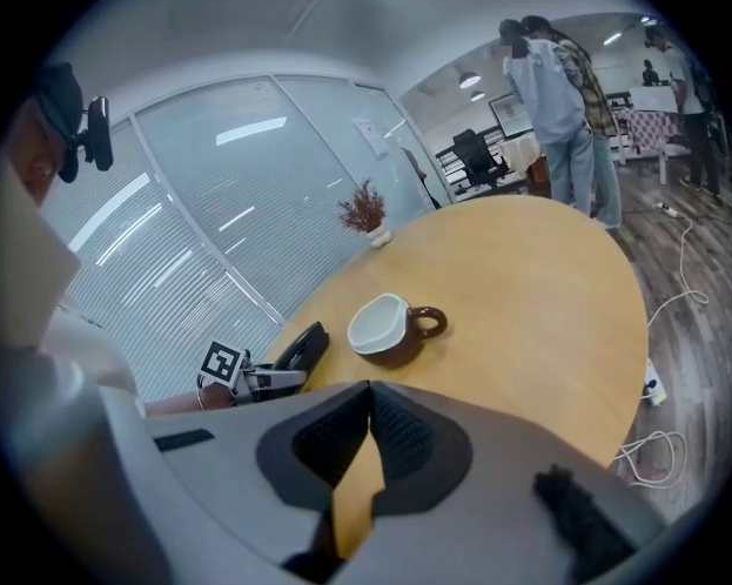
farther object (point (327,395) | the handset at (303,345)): The handset at (303,345)
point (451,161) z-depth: 2.343m
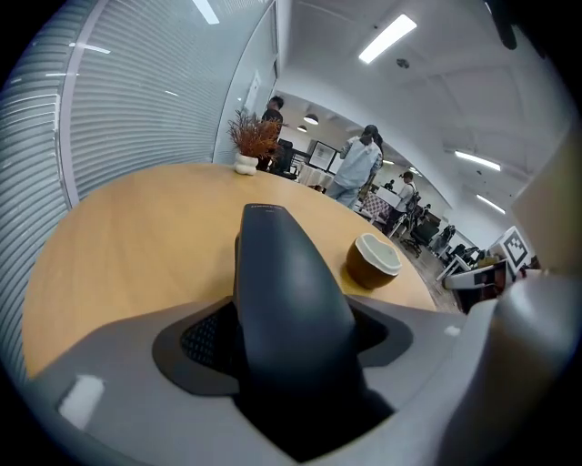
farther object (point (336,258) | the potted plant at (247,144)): The potted plant at (247,144)
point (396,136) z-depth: 2.411m
